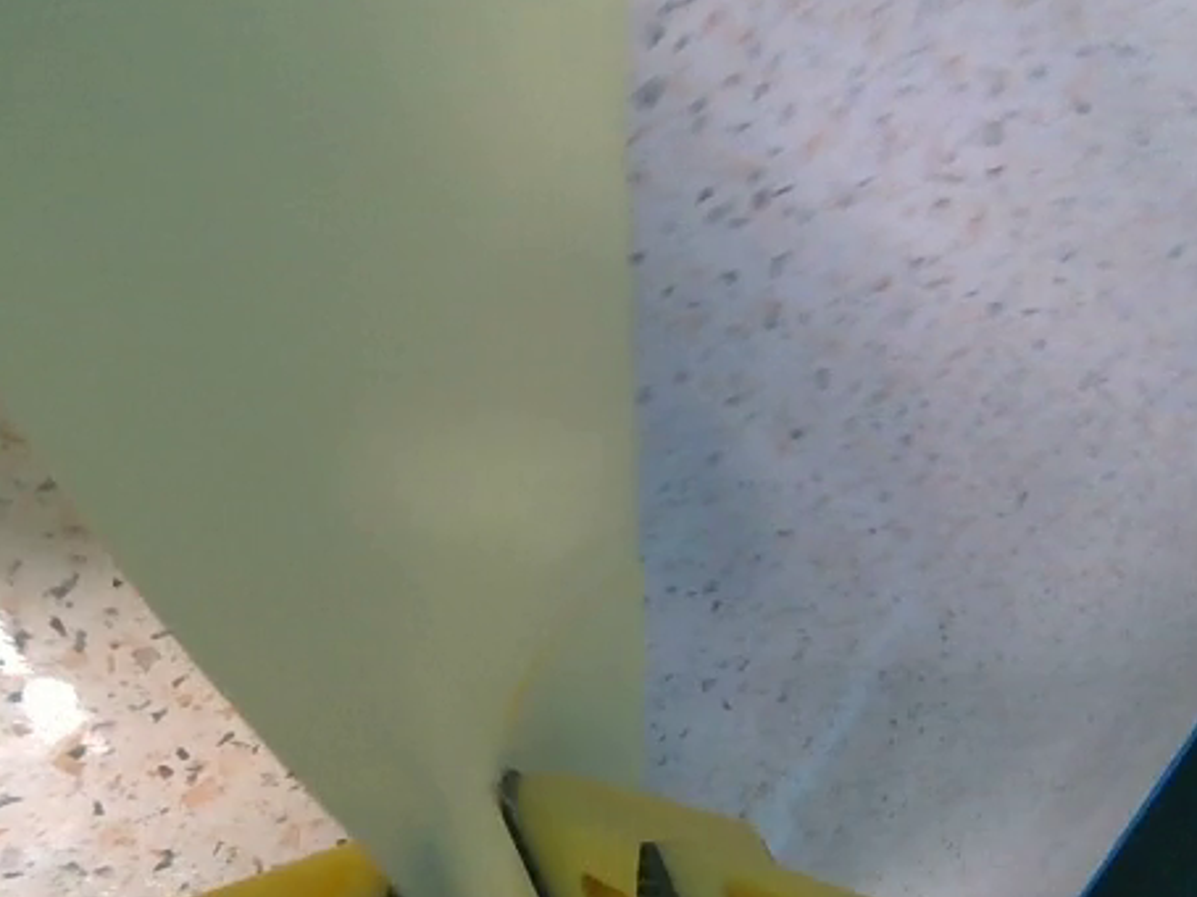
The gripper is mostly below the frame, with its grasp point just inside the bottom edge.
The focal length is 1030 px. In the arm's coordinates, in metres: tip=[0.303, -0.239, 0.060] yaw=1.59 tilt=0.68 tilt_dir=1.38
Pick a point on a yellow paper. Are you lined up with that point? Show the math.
Yellow paper: pixel (245, 177)
Spot straight below the gripper: (304, 633)
Error right in the picture ~ 0.004 m
Error up in the picture ~ 0.053 m
Picture right, in the arm's axes = (cos(yaw), sin(yaw)) = (cos(1.59), sin(1.59)) = (-0.019, 1.000)
Picture up, in the arm's axes = (-sin(yaw), cos(yaw)) = (-1.000, -0.019)
Move = error right * picture right + error up * picture up = 0.004 * (-0.019, 1.000) + 0.053 * (-1.000, -0.019) = (-0.053, 0.003) m
New position = tip + move = (0.303, -0.239) + (-0.053, 0.003) = (0.250, -0.236) m
Length of the move = sqrt((-0.053)**2 + 0.003**2) = 0.053 m
Lined up (within 0.02 m)? 0.053 >= 0.02, so no
